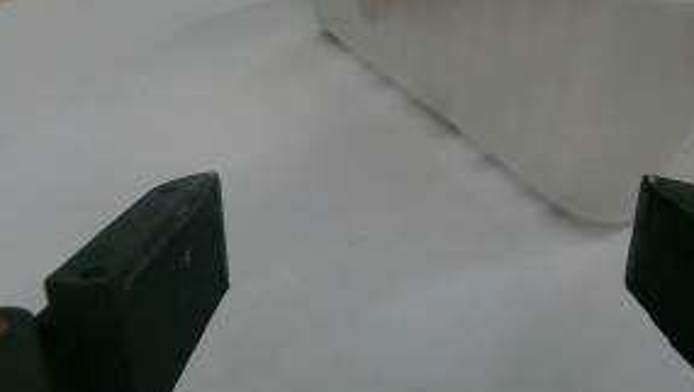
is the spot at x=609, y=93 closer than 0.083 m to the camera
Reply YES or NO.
NO
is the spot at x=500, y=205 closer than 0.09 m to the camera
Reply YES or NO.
NO
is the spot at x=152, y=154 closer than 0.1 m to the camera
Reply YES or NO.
NO
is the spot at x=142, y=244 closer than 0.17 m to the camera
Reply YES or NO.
YES
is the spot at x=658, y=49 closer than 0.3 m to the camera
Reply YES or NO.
YES
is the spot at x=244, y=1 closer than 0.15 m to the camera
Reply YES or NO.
NO
